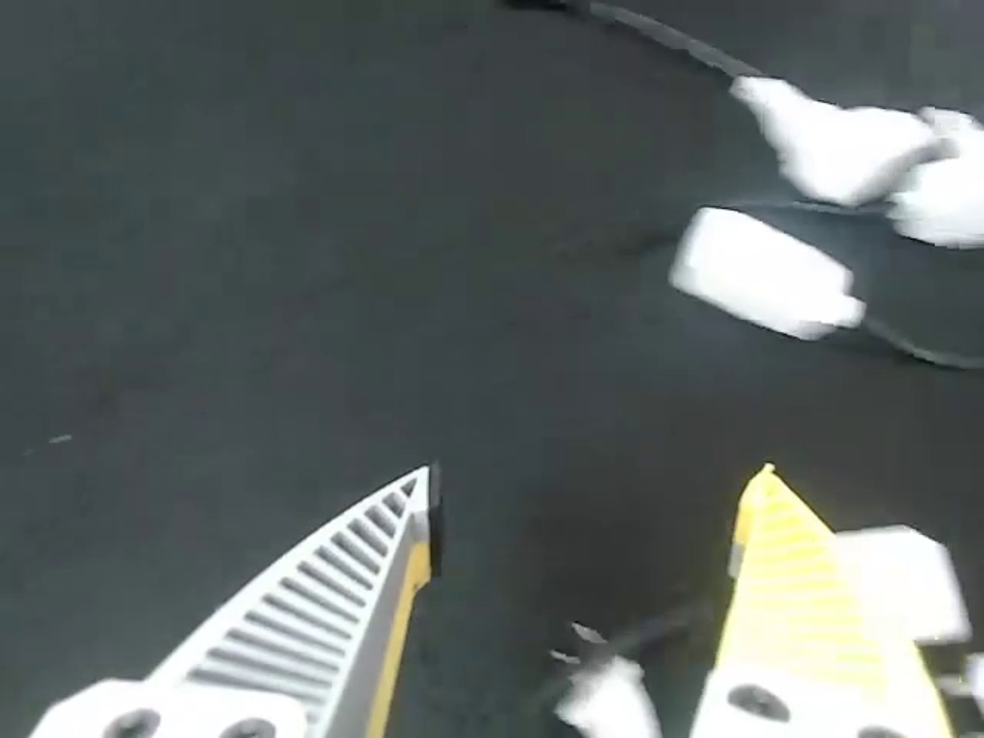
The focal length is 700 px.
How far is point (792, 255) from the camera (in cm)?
25.4
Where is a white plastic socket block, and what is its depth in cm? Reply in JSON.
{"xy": [740, 265], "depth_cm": 25.2}
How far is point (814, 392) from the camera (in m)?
0.260
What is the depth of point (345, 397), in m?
0.229
